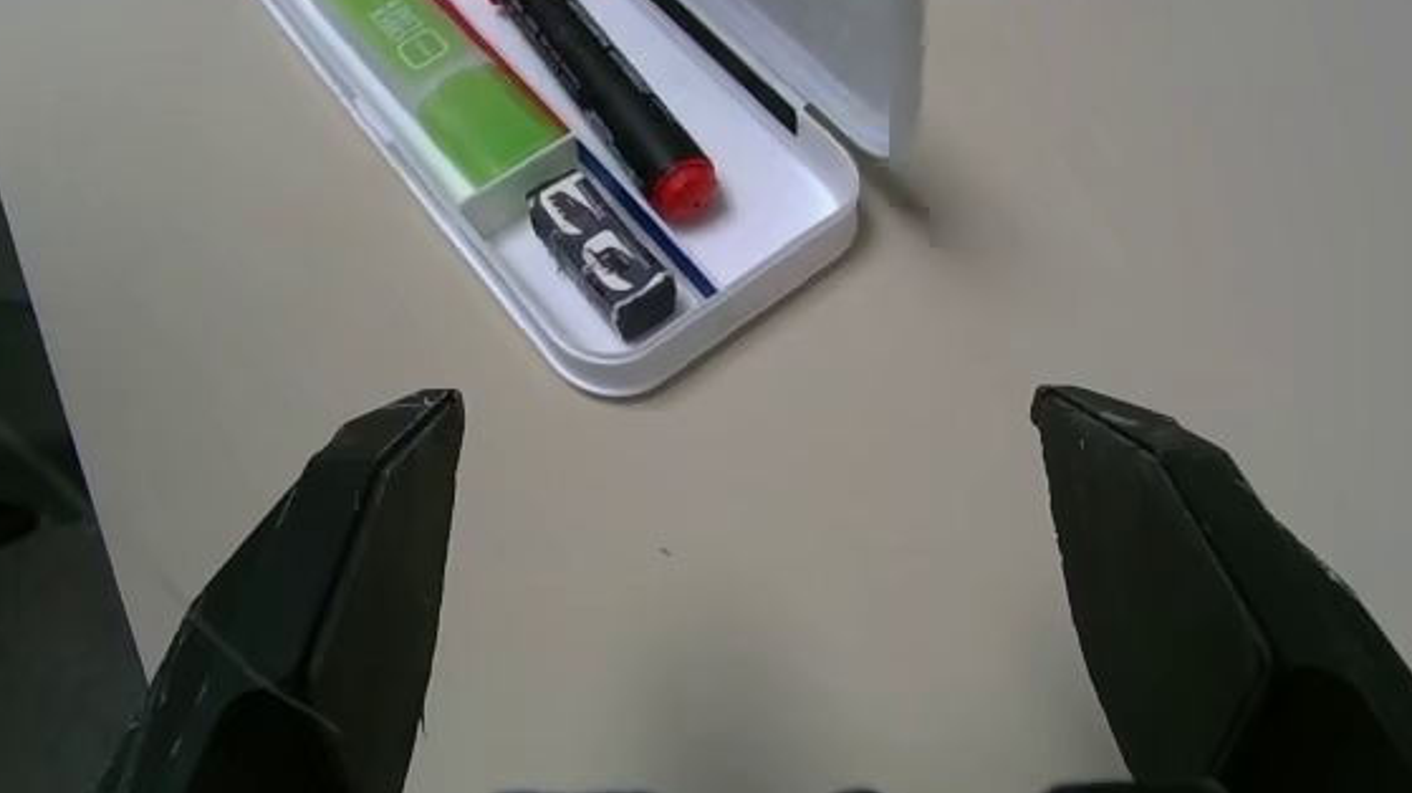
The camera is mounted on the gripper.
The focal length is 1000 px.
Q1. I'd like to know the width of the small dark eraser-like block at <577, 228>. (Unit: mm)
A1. Around 17 millimetres across.

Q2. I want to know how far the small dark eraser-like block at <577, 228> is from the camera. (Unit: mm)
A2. Roughly 233 millimetres from the viewpoint.

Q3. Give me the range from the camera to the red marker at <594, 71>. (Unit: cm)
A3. I'd estimate 25.2 centimetres.

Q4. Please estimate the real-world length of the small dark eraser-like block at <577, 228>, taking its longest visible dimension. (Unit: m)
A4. It's about 0.044 metres long.

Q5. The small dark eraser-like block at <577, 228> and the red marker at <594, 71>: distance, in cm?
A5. Best guess: 4.7 centimetres.

